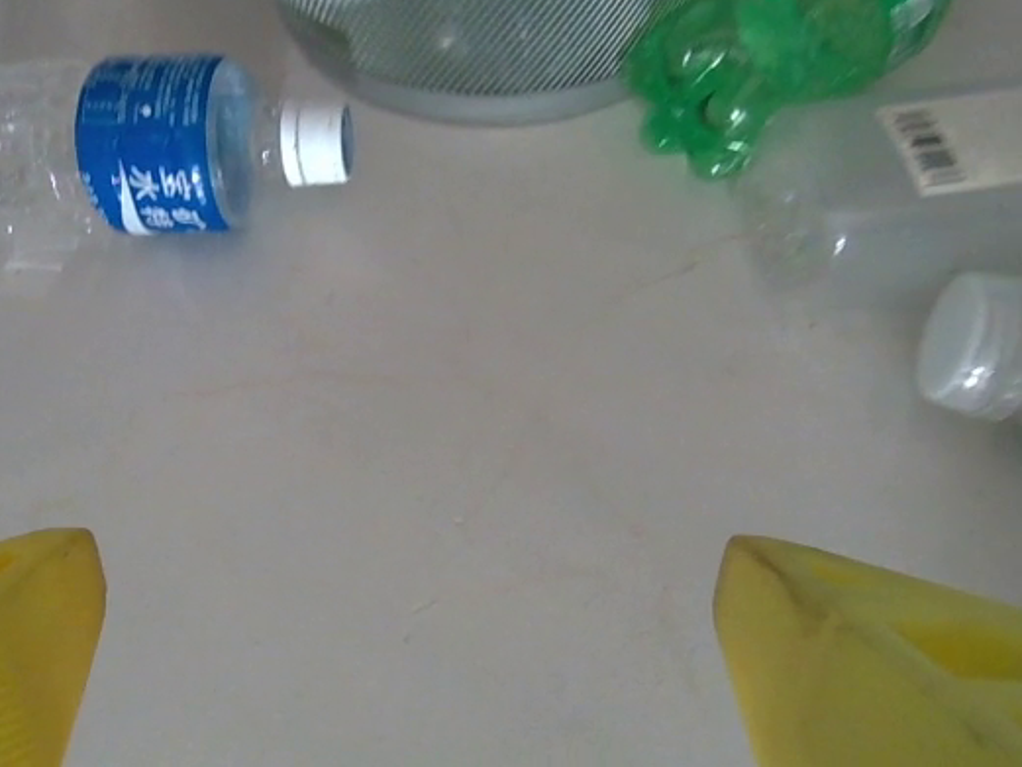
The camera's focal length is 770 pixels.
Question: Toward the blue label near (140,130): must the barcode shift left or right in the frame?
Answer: left

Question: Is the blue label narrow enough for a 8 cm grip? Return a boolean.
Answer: true

